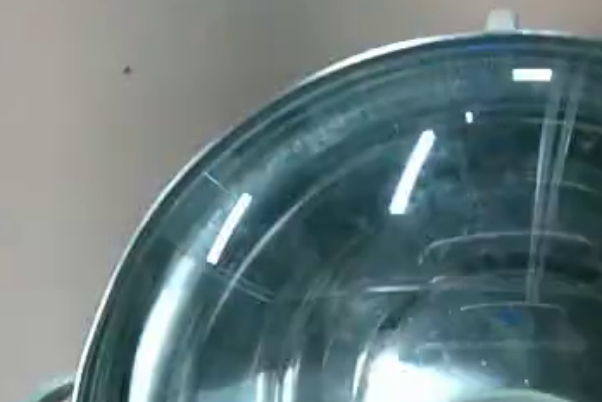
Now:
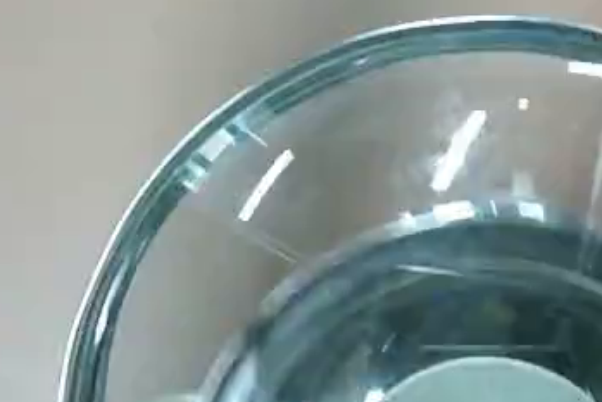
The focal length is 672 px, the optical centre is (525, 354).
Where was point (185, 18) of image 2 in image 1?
out of view
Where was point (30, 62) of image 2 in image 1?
out of view
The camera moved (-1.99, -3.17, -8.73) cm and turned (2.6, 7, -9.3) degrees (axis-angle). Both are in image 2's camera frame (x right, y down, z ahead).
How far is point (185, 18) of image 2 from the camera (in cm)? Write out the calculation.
In image 1: out of view, so can't triangulate
Depth by eye ~ 36.8 cm
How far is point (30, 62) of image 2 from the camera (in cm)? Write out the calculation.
In image 1: out of view, so can't triangulate
Depth by eye ~ 36.0 cm
